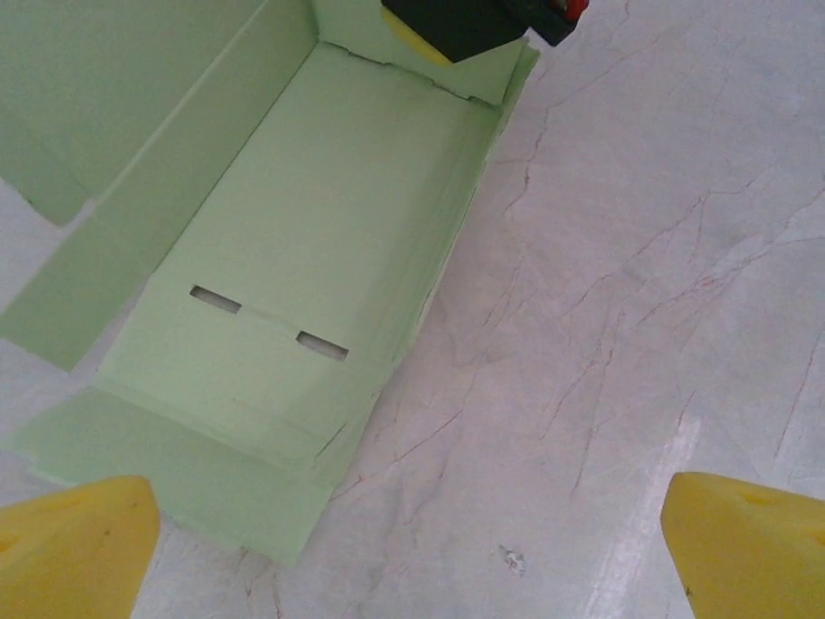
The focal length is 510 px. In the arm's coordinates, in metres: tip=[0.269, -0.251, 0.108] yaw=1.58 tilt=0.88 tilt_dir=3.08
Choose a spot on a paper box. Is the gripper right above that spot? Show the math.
Paper box: pixel (281, 164)
Spot straight below the gripper: (386, 519)
Error right in the picture ≈ -0.048 m
Error up in the picture ≈ 0.147 m
Picture right, in the arm's axes = (cos(yaw), sin(yaw)) = (cos(1.58), sin(1.58)) = (-0.009, 1.000)
Picture up, in the arm's axes = (-sin(yaw), cos(yaw)) = (-1.000, -0.009)
Move = error right × picture right + error up × picture up = -0.048 × (-0.009, 1.000) + 0.147 × (-1.000, -0.009) = (-0.147, -0.049) m
Goal = tip + move = (0.269, -0.251) + (-0.147, -0.049) = (0.122, -0.300) m
Length of the move = √((-0.147)² + (-0.049)²) = 0.155 m
Lined up (within 0.02 m)? 0.155 ≥ 0.02, so no
